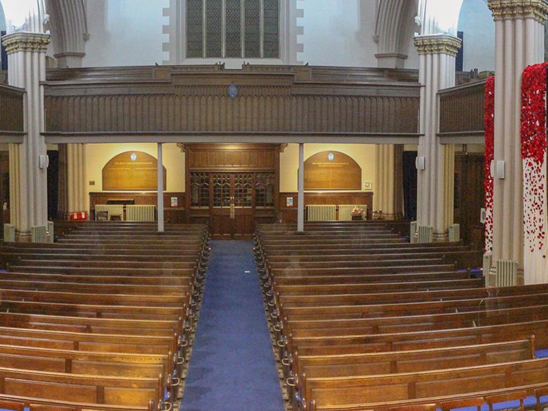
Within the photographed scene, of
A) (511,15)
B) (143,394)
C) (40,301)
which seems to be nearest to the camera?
(143,394)

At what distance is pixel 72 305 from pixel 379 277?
4.89 metres

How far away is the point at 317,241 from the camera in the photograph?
1358 cm

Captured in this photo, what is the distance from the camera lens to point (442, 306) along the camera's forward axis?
851 cm

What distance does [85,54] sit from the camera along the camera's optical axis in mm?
19889

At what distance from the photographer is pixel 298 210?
16422 mm

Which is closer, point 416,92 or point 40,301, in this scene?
point 40,301

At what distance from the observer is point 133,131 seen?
15791 millimetres

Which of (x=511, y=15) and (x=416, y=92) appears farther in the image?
(x=416, y=92)

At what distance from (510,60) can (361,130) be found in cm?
548

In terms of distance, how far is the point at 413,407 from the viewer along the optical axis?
17.9ft

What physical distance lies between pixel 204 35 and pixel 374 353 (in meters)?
16.1

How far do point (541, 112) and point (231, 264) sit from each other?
7609 millimetres

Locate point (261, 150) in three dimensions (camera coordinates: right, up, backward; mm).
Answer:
(-406, 1678, -19646)

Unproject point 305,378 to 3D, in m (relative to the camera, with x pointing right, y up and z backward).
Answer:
(0.27, -1.52, -5.67)

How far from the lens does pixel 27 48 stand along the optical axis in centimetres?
1485

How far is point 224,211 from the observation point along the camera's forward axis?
19.5m

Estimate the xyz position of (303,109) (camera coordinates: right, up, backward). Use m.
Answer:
(0.73, 2.41, -16.22)

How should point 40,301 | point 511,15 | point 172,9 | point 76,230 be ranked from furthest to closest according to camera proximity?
point 172,9 → point 76,230 → point 511,15 → point 40,301

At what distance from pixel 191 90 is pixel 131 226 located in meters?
3.75

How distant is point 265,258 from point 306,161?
9222 mm

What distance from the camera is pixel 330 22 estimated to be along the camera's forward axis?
20680 millimetres

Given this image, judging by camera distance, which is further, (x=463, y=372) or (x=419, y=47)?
(x=419, y=47)
